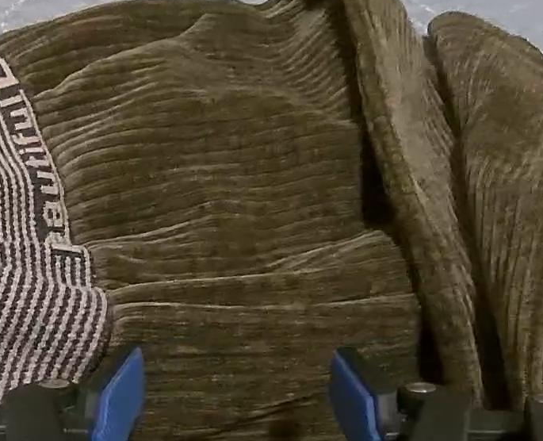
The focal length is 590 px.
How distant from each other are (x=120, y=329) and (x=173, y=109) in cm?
10.8

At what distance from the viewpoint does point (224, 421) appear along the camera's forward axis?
17.9 centimetres

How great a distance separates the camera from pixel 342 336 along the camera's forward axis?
21.0 cm

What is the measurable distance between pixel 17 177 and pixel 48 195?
14 millimetres

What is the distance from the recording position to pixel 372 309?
0.221 m

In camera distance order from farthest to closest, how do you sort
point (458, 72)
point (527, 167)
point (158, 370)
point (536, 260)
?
point (458, 72)
point (527, 167)
point (536, 260)
point (158, 370)

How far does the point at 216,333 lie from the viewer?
0.186 meters

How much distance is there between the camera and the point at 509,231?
239 mm

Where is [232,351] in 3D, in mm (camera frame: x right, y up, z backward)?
(-12, -42, -186)

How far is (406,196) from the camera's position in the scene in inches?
9.92

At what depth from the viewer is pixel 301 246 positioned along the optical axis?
0.794 feet

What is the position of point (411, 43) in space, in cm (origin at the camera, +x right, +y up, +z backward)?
(8.2, 10.3, -32.9)

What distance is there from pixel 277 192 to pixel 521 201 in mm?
109

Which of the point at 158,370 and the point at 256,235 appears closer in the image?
the point at 158,370

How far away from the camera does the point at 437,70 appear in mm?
336

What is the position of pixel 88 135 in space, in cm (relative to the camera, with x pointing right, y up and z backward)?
(-7.4, 3.5, -23.1)

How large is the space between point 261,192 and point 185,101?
5.0cm

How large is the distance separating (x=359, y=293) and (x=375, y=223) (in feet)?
0.159

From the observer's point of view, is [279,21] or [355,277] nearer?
[355,277]

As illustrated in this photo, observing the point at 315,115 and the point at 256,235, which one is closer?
the point at 256,235

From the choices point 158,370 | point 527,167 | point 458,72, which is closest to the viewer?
point 158,370

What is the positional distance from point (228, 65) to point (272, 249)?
11.5 centimetres

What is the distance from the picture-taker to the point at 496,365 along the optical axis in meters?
0.220
